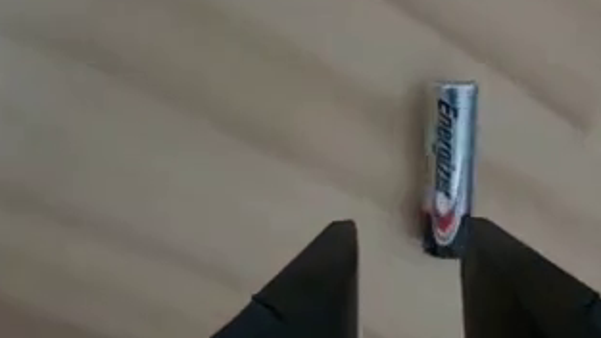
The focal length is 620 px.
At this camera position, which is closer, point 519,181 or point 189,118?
point 189,118

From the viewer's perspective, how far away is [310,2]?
16.2cm

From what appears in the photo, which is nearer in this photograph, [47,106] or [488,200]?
[47,106]

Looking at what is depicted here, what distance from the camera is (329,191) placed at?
0.577 feet

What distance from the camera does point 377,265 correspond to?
185 mm

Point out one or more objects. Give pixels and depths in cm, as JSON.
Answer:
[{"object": "lone silver battery", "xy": [446, 164], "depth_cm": 17.8}]

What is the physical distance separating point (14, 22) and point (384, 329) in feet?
0.430

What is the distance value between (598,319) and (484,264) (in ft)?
0.064

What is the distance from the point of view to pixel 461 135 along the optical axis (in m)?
0.175

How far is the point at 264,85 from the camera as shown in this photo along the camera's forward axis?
165 mm

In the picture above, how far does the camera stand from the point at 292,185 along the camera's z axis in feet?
0.569

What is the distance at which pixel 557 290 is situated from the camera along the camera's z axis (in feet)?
0.243

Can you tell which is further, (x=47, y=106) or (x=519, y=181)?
(x=519, y=181)

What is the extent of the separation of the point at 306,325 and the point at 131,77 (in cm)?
10.8

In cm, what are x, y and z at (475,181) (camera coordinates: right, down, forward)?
(5.3, 0.4, 18.5)

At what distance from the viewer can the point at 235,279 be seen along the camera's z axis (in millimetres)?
177

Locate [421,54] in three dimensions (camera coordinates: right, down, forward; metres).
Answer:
(0.034, -0.032, 0.171)

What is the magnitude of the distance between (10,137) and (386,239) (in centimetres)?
10.3
